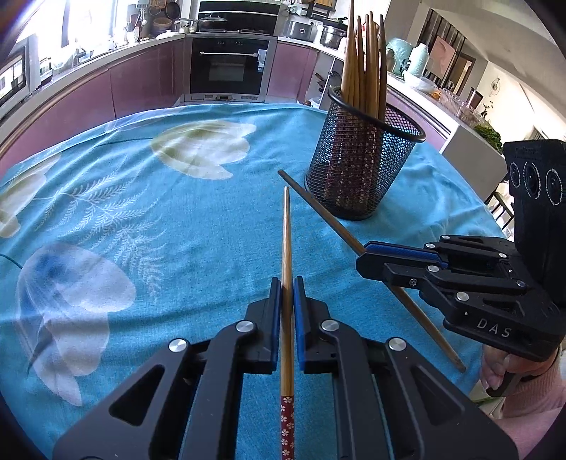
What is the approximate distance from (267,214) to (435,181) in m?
0.298

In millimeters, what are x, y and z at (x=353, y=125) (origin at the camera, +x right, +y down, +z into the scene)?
(49, -73, 138)

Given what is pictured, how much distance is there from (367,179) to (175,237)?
158mm

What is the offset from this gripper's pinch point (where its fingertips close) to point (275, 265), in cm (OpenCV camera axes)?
(-0.7, -0.8, 2.3)

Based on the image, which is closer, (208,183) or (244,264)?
(244,264)

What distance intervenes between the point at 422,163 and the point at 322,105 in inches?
58.57

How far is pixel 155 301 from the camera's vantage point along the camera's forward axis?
0.386ft

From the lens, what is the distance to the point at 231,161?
21.6 cm

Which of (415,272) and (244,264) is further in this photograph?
(244,264)

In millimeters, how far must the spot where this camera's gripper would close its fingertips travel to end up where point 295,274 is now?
24

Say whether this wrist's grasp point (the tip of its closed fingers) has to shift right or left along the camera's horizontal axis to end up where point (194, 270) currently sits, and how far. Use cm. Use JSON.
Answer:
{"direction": "left", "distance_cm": 6.2}

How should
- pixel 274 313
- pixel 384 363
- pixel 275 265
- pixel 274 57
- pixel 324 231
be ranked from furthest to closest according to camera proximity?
pixel 274 57
pixel 324 231
pixel 275 265
pixel 274 313
pixel 384 363

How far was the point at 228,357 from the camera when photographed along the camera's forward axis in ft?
0.204

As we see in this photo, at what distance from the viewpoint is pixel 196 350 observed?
2.76 inches

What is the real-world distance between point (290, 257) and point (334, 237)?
0.196 feet

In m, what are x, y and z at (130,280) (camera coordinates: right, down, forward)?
(-0.107, 0.036, 0.121)

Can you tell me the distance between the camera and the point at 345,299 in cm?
14.7

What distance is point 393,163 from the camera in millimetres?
153

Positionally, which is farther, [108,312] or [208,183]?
[208,183]

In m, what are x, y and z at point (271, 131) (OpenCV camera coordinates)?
(-0.019, -0.130, 0.269)

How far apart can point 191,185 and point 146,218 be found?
5.3cm

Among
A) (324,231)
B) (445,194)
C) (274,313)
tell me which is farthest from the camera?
(445,194)

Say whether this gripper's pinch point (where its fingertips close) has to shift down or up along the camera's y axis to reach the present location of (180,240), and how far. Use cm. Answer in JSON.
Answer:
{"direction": "up", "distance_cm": 2.6}

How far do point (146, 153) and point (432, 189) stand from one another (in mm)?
390

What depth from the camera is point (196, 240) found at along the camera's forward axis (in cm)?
15.3

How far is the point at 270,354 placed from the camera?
2.76 inches

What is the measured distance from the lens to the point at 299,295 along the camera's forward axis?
10.2 cm
